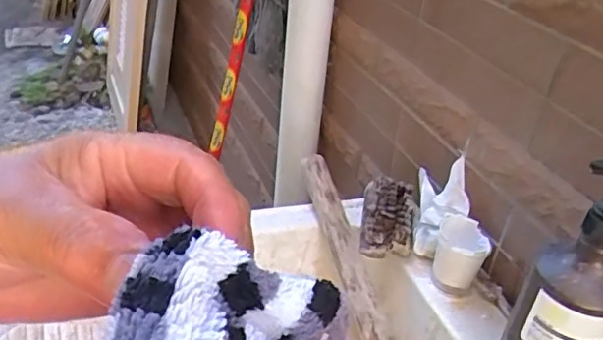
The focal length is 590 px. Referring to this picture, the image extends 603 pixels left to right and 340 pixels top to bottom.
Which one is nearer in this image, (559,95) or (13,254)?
(13,254)

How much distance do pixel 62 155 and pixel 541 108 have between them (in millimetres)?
520

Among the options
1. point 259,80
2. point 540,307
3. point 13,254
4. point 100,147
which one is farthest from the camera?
point 259,80

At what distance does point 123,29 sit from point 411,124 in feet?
5.96

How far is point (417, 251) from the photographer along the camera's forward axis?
720mm

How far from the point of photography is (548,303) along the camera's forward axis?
1.586 feet

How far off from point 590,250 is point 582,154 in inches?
4.37

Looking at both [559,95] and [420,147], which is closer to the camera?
[559,95]

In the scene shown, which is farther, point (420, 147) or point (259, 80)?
point (259, 80)

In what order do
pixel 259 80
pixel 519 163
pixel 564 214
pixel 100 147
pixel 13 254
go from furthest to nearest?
pixel 259 80 → pixel 519 163 → pixel 564 214 → pixel 100 147 → pixel 13 254

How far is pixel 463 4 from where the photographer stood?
0.71 metres

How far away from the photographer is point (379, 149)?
91.5 cm

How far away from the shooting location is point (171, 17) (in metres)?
2.46

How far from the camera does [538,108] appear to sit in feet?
1.98

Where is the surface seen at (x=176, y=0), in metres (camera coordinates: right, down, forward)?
(-0.506, -0.684, 2.369)

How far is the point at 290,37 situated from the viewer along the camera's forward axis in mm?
1108

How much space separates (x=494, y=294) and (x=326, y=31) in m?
0.55

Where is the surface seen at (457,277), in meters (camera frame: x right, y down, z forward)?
(0.174, 0.120, 0.656)

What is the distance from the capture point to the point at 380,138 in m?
0.92

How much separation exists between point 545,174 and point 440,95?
182mm

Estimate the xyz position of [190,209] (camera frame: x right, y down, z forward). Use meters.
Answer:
(-0.034, 0.012, 0.176)

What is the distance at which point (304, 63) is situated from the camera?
1113mm

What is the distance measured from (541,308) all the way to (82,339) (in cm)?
45.6
